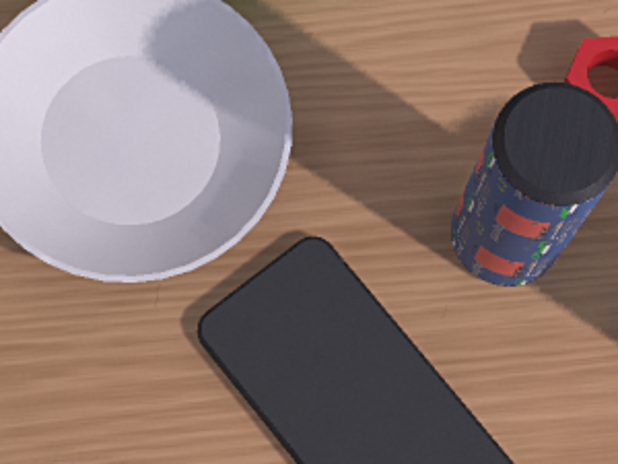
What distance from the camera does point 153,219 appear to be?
834 millimetres

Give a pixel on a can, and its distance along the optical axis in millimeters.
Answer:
[534,182], 712 millimeters

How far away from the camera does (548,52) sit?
87.4 cm

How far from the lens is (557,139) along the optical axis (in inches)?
28.26

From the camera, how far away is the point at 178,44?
0.855m

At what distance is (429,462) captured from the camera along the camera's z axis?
0.804 metres

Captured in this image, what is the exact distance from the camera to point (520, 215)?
28.99 inches
